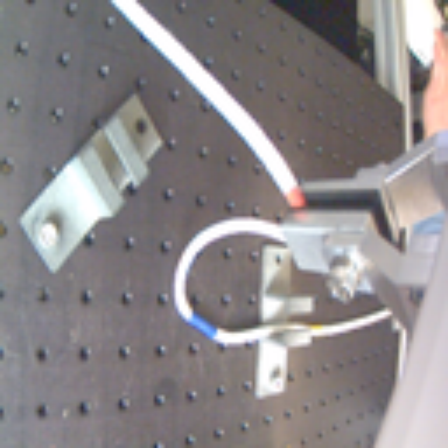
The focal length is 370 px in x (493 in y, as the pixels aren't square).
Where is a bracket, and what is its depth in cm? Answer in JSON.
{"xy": [89, 190], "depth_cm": 19.2}
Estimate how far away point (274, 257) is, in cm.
28.3
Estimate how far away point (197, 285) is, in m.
0.244
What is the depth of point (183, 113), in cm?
23.9
